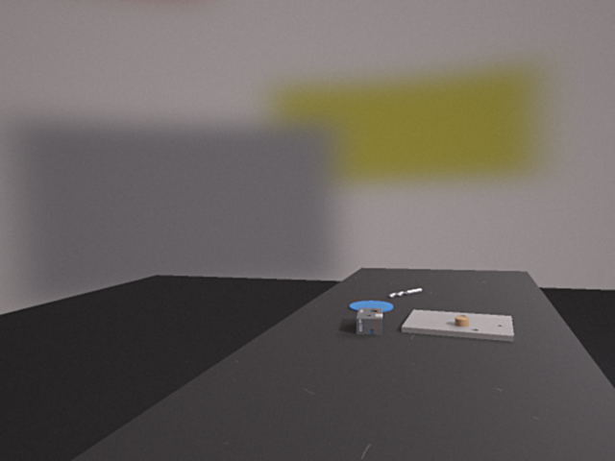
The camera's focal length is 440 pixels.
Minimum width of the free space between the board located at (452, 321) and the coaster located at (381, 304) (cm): 6
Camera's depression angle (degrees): 4
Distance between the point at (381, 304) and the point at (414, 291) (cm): 17
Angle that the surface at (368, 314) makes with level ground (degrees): 1
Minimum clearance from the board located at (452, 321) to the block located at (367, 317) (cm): 4
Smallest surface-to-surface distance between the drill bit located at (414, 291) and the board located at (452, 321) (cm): 16
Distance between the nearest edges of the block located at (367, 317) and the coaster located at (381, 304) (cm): 8
